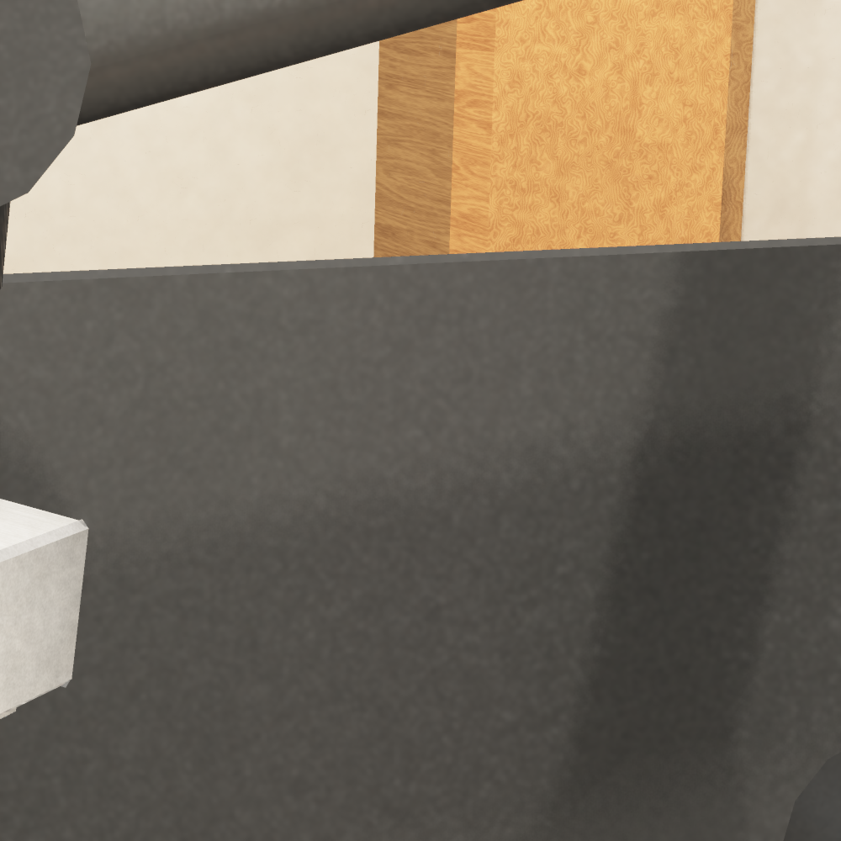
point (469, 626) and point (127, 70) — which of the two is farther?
point (469, 626)

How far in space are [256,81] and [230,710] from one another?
2727 millimetres

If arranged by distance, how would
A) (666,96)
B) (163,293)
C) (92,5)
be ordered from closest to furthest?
(92,5)
(163,293)
(666,96)

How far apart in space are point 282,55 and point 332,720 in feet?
1.261

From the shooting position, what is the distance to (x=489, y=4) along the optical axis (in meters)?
0.755

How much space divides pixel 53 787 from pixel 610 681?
26.3cm

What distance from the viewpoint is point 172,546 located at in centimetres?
97.8

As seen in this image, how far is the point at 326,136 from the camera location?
3.670 m

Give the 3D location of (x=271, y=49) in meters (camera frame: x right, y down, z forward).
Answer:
(-0.045, -0.112, 0.722)

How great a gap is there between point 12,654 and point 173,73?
7.14 inches

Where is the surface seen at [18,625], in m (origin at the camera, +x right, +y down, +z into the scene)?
(-0.121, 0.062, 0.718)

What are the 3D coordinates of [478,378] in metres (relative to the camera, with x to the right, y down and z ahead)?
(0.025, -0.018, 1.023)

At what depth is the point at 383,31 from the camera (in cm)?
74.2

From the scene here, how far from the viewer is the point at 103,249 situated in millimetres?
3708

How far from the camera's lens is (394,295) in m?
0.997

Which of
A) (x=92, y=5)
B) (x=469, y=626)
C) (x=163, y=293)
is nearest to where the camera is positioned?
(x=92, y=5)

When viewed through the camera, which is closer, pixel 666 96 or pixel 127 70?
pixel 127 70

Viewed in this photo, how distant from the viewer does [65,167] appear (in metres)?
3.679

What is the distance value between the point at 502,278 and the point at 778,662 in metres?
0.245

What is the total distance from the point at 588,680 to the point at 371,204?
265.6 cm

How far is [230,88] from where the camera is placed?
11.985 ft

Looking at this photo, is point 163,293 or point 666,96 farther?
point 666,96

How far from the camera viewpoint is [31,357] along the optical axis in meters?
0.934
